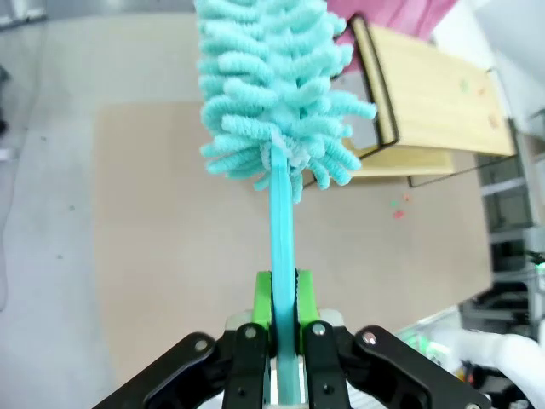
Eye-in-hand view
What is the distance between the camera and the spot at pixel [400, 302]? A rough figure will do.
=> Depth: 75 centimetres.
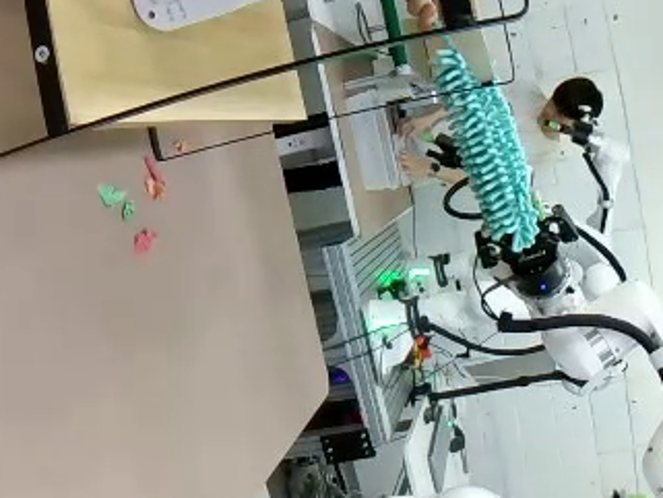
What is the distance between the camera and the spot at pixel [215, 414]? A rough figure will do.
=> Depth: 76 centimetres.
